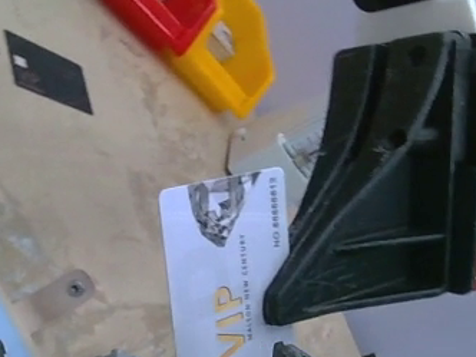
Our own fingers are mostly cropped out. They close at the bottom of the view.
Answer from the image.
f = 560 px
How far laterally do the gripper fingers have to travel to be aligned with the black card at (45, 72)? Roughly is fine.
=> Best guess: 9 cm left.
